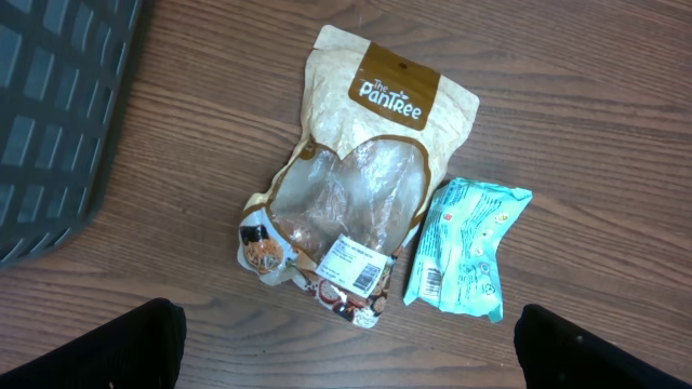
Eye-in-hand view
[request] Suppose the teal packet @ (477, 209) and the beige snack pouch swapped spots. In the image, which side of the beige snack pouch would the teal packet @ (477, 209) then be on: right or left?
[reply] left
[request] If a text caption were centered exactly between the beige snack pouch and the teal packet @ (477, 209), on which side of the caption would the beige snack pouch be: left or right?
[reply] left
